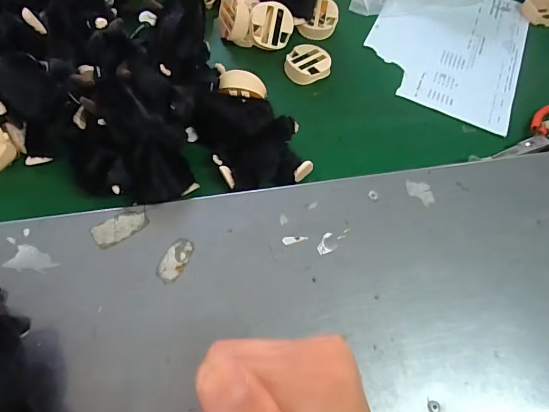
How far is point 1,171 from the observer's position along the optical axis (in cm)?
39.7

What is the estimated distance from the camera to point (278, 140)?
40.8 cm

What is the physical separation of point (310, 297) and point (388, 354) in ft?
0.259

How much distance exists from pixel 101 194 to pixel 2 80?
13.3cm

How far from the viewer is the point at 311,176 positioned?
16.49 inches

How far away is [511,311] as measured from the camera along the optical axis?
33.7cm

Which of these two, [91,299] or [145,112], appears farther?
[145,112]

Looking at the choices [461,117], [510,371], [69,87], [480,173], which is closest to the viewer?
[510,371]

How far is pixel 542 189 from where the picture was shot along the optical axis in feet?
1.330

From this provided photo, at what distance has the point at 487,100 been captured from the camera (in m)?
0.497

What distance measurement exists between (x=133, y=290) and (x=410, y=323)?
0.240m

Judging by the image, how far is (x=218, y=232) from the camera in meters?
0.357

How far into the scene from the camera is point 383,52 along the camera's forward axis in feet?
1.716

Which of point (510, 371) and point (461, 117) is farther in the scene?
point (461, 117)

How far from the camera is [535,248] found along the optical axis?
367mm

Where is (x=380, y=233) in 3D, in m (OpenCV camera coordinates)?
(0.103, 0.027, 0.368)

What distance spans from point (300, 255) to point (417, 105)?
0.268 metres

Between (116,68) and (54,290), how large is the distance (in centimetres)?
22.3

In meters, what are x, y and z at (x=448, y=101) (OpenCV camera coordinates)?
(0.224, -0.135, 0.491)

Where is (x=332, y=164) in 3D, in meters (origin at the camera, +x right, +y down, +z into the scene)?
(0.065, -0.046, 0.427)

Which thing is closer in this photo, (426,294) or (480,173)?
(426,294)

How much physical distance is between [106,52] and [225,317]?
29.0cm

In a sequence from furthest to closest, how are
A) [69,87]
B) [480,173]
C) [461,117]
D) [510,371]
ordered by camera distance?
[461,117]
[480,173]
[69,87]
[510,371]
